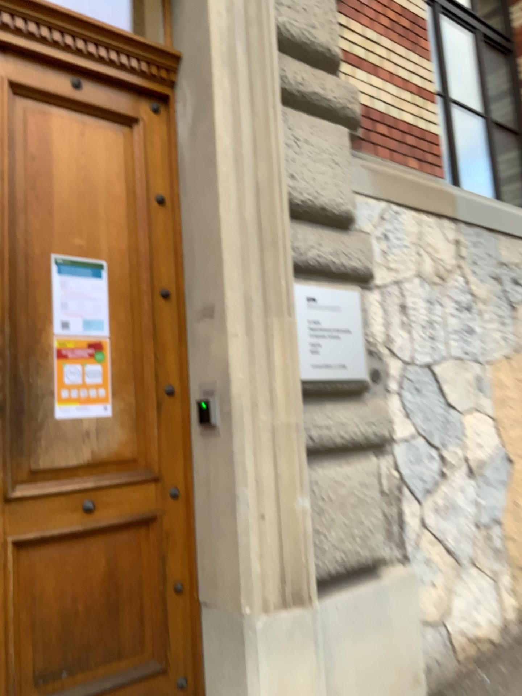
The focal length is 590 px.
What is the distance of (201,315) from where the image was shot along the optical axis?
92.3 inches

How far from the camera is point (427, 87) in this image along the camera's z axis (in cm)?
367

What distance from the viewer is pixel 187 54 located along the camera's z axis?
98.2 inches

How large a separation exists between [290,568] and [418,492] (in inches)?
38.8

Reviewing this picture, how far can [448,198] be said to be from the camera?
3.39 m

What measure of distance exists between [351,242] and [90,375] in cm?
131

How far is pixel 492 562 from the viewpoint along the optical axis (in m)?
3.16

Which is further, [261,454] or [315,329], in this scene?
[315,329]

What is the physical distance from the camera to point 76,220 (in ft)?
7.36

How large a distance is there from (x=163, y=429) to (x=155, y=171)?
1084mm

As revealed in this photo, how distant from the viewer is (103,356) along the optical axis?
2.23 m

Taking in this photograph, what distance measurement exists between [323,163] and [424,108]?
1355 millimetres

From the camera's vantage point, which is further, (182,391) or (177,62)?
(177,62)

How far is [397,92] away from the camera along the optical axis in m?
3.42

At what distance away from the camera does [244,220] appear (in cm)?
226

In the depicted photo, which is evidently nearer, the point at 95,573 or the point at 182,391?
the point at 95,573

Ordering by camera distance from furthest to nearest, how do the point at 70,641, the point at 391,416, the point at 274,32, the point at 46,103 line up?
the point at 391,416 > the point at 274,32 > the point at 46,103 > the point at 70,641

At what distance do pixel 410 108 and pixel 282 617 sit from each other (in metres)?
2.87

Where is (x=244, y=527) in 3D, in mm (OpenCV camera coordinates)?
(-54, 669, 2094)

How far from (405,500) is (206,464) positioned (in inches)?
41.3

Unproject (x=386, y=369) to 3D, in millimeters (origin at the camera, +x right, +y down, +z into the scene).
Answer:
(601, 140, 2789)

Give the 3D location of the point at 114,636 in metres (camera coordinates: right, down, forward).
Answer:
(-0.52, 1.06, 2.10)

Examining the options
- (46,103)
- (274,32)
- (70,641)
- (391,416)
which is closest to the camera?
(70,641)
